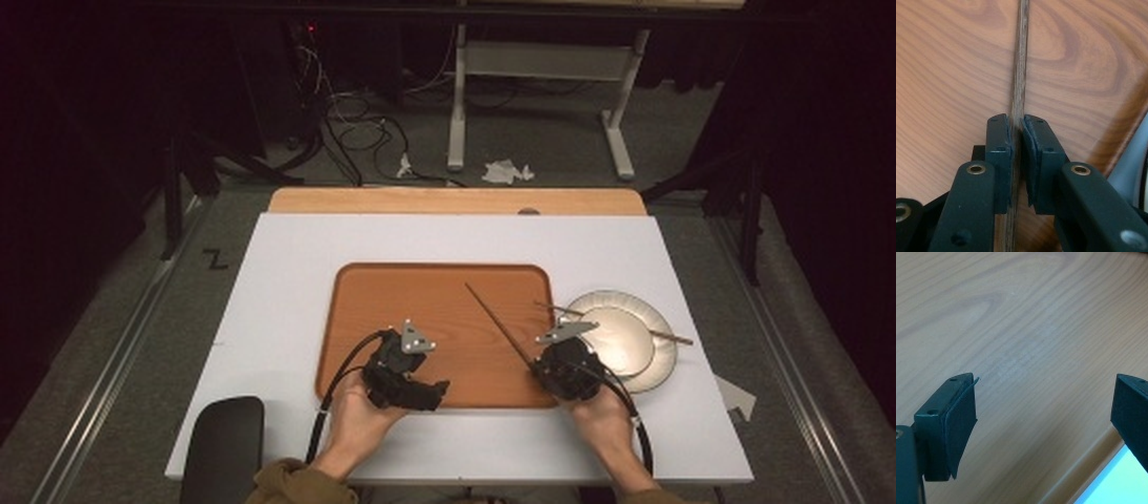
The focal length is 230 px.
Is the chopstick at (1021, 63) more than 8 centimetres from where the picture was taken? -> yes
Is the spot at pixel (1001, 24) more than 31 centimetres from where the picture was taken? -> no
Is the spot at pixel (1059, 173) more than 3.9 centimetres from where the picture was taken? -> yes
Is the spot at pixel (982, 59) more than 19 centimetres from where the picture was taken? -> no
Is the spot at pixel (1093, 174) more than 20 centimetres from where the picture was taken? -> no
Is the spot at pixel (1030, 62) more than 25 centimetres from where the picture was taken? -> no
Guess how far the spot at pixel (1022, 160) is from the lens. (in centimetres) Roughly is fine. Leave out the unit. -> 10
